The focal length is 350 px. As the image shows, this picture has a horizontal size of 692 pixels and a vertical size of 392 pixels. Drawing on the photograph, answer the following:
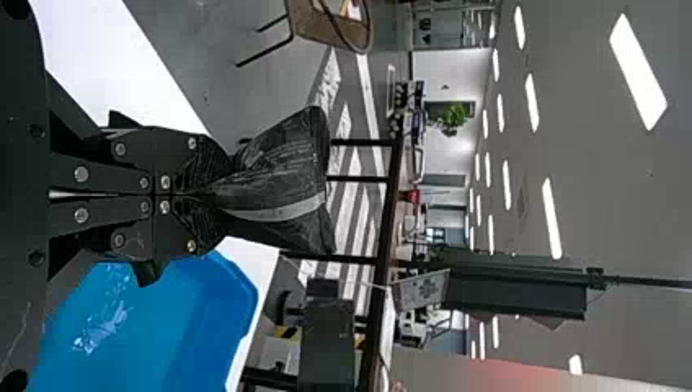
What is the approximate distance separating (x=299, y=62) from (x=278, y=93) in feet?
1.714

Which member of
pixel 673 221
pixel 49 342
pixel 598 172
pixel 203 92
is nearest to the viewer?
pixel 49 342

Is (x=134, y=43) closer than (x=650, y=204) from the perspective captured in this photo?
Yes

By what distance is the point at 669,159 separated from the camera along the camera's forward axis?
249.9cm

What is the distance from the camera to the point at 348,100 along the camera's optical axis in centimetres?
446.9

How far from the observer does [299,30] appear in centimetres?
180.4

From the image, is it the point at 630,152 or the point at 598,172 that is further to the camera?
the point at 598,172

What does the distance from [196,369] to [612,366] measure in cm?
377.3

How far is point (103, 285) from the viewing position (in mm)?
419

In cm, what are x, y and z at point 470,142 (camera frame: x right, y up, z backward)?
(264.1, 110.1, -748.4)

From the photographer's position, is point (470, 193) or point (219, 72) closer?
point (219, 72)

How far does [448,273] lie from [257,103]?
159.8cm

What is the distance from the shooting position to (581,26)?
419.6cm

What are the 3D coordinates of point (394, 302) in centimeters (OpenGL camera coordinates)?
(20.2, -45.9, -149.5)

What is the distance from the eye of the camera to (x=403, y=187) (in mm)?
1867

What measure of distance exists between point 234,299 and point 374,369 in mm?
760

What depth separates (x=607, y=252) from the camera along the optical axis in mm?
3247

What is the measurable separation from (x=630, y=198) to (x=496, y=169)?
13.805ft

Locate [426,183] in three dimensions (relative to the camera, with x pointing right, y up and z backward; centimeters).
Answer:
(171.4, 23.4, -754.4)

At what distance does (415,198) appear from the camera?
1857mm

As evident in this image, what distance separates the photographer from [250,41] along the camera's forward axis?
2.155m

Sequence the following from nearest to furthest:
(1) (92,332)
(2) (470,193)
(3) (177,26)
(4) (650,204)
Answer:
(1) (92,332) → (3) (177,26) → (4) (650,204) → (2) (470,193)

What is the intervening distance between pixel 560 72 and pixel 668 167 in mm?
2794
